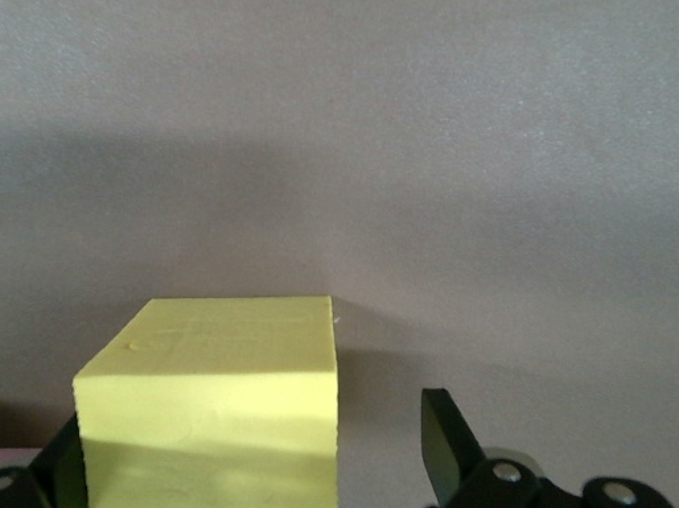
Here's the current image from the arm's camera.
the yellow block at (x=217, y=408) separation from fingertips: 0.05 m
